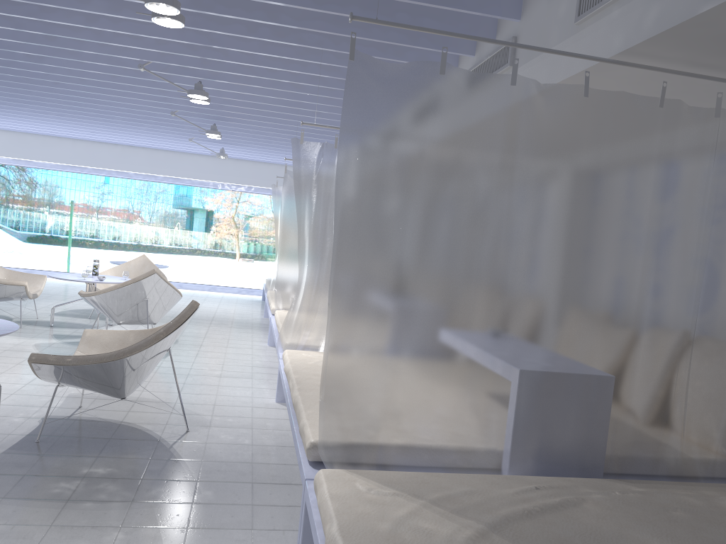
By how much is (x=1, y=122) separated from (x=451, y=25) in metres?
8.94

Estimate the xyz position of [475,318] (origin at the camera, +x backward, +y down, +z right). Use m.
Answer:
(-2.37, 0.18, 0.42)

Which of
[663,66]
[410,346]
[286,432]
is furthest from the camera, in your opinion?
[286,432]

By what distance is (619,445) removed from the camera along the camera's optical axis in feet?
8.36

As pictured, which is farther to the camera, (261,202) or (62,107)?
(261,202)

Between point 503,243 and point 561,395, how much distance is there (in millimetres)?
646

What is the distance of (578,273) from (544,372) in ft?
1.33

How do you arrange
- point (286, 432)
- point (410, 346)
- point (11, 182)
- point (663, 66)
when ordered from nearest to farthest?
1. point (410, 346)
2. point (663, 66)
3. point (286, 432)
4. point (11, 182)

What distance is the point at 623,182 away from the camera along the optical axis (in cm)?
244

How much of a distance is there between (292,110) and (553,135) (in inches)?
184

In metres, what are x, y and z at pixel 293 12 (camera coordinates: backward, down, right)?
(-3.84, -1.59, -0.43)

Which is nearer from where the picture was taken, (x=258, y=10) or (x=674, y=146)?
(x=674, y=146)

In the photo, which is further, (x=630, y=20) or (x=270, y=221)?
(x=270, y=221)

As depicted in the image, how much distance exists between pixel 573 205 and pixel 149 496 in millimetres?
2133

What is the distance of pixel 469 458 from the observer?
2.41m

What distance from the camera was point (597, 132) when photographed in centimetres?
241

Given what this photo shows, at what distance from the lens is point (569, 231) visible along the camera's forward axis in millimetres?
2392

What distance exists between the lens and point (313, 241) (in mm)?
4415

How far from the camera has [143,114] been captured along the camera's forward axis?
7.69 m

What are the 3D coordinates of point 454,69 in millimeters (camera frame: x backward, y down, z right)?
(-2300, -740, 333)

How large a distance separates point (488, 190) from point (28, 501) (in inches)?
87.0

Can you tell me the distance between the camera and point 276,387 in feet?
14.6

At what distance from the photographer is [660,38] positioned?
2.20 meters
